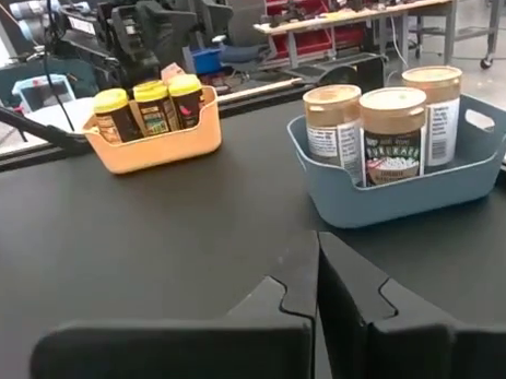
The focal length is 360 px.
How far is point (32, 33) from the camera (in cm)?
232.1
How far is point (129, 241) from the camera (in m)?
0.382
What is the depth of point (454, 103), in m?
0.359
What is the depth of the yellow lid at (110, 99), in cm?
49.1
